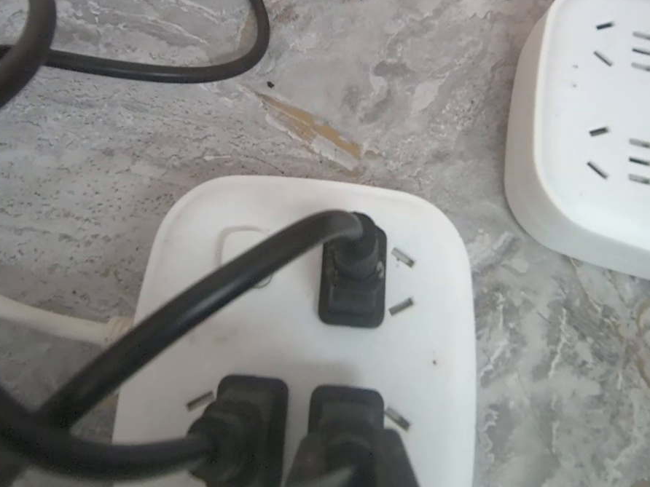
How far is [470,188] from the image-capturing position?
0.590 ft

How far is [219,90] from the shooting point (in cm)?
18.7

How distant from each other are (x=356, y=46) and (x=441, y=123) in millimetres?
46

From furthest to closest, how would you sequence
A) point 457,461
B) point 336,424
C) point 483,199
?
point 483,199 > point 457,461 > point 336,424

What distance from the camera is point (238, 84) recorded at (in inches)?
7.40

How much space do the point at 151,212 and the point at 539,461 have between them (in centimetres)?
15.0

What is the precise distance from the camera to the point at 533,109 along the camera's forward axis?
0.158 meters

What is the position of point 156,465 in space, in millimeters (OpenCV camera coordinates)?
(-26, 32, 84)

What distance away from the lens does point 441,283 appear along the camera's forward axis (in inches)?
5.58

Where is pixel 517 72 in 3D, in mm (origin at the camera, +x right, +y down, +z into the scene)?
(76, -63, 182)

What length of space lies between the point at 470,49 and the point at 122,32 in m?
0.141

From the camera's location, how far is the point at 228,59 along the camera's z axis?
0.190 meters

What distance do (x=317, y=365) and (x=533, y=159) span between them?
0.090 metres

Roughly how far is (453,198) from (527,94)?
0.142 ft

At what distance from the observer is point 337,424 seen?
10.5 cm

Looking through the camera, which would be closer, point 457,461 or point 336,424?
point 336,424

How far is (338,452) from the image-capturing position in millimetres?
93

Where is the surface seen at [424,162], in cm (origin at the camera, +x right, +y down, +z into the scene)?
(3.8, -2.9, 18.2)

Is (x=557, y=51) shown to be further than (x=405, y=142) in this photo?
No

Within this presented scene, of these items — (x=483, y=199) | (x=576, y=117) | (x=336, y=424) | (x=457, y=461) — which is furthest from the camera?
(x=483, y=199)

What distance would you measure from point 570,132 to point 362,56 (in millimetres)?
84

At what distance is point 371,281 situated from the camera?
13.1cm

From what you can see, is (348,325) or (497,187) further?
(497,187)
